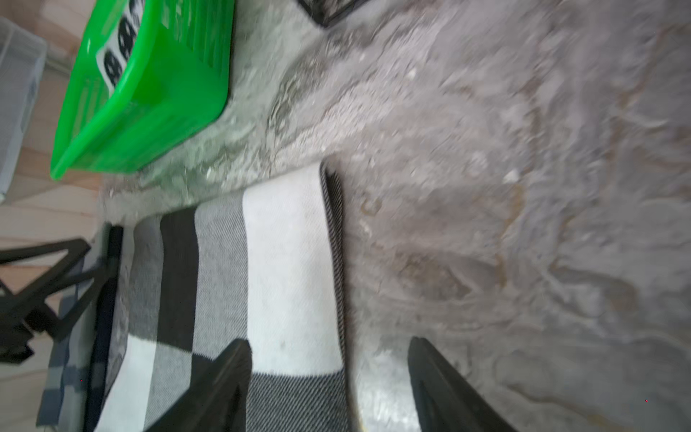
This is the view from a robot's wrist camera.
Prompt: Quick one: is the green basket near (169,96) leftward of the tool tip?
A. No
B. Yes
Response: B

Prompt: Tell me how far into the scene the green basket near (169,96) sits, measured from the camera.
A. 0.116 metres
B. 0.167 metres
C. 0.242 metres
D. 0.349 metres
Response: C

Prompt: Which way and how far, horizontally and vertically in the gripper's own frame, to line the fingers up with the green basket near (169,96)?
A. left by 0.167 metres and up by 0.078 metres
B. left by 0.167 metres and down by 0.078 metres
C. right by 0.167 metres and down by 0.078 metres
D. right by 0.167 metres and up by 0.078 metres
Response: A

